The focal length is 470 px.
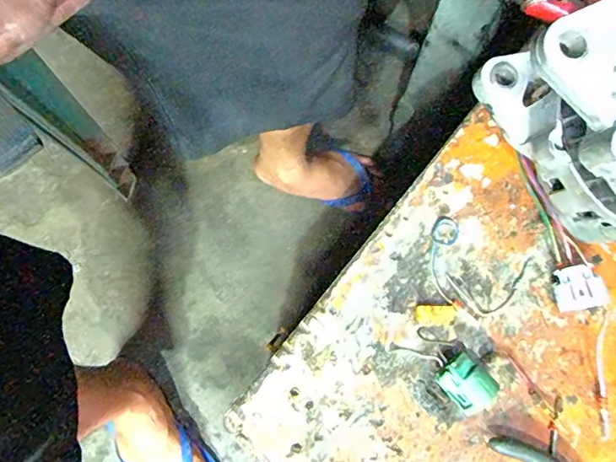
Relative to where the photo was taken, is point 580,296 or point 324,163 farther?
point 324,163

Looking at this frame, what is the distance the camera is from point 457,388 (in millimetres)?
271

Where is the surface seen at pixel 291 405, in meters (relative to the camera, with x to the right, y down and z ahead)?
(-0.010, 0.104, 0.281)

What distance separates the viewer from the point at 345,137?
0.881 metres

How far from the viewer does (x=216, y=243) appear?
2.674ft

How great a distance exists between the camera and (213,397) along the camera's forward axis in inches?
29.31

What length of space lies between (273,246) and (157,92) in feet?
1.331

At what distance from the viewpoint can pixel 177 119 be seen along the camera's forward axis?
1.593 feet

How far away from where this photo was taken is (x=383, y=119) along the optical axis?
897 millimetres

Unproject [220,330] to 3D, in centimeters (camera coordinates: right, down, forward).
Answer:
(-14.4, 16.3, 77.5)

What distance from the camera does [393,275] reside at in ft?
1.001

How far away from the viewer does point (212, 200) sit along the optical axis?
83.0 centimetres

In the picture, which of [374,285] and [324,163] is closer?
[374,285]

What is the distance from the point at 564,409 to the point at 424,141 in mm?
492

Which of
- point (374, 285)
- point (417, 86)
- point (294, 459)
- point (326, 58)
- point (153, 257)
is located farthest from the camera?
point (153, 257)

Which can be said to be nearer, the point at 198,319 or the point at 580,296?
the point at 580,296

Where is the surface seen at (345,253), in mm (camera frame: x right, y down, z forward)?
(65, 39, 813)

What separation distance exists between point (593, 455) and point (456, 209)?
0.170 meters

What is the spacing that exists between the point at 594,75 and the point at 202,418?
0.698 metres

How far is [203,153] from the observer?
21.24 inches

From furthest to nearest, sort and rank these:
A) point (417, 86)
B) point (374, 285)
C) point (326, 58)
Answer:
point (417, 86) > point (326, 58) > point (374, 285)

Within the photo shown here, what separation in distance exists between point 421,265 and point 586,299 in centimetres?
10.1

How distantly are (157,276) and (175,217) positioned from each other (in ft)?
0.345
